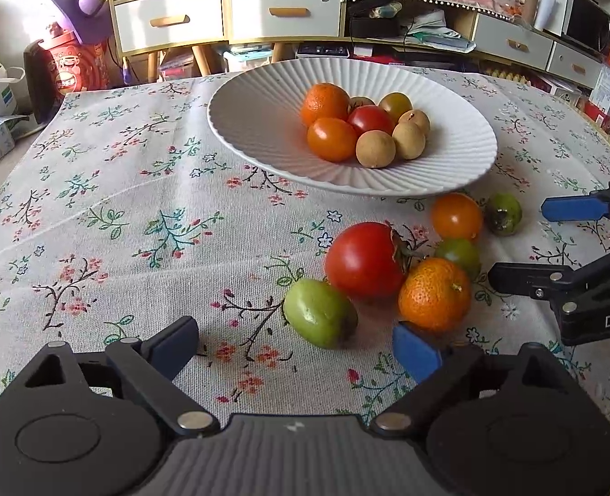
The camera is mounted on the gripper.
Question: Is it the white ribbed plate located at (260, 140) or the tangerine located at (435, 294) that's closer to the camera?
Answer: Pretty sure it's the tangerine.

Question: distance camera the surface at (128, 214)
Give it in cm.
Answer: 16.9 cm.

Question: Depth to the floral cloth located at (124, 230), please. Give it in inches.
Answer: The camera is 6.4 in from the floral cloth located at (124, 230).

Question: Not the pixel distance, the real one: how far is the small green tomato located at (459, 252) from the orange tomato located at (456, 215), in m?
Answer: Roughly 0.023 m.

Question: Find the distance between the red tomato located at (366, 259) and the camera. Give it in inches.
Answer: That's 4.9 in.

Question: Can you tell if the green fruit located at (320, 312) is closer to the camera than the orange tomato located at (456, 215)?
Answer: Yep

